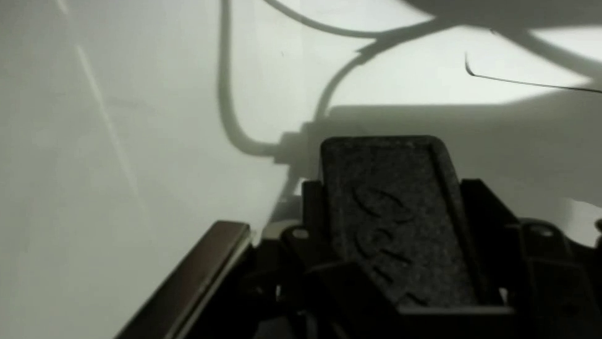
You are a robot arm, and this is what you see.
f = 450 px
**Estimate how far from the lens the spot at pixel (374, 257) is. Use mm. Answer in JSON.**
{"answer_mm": 133}

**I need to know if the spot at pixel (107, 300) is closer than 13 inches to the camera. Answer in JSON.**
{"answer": true}

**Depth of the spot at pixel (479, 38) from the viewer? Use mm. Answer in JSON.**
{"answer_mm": 307}

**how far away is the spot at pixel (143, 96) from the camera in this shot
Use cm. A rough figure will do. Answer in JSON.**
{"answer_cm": 28}

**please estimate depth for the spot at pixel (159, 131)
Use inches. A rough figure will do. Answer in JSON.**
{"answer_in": 10}

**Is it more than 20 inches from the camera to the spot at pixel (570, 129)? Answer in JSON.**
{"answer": false}

